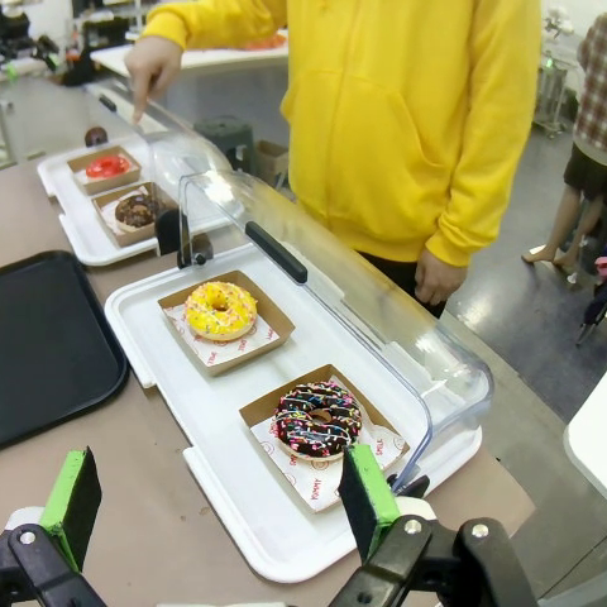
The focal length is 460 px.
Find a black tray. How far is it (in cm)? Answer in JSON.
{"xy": [27, 350], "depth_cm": 57.9}
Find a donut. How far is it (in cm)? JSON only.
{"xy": [316, 417], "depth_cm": 46.5}
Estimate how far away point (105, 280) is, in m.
0.691
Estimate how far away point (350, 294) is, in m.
0.405
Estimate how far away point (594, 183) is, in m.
1.680
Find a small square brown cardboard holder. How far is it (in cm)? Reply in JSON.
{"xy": [268, 310], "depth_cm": 60.5}
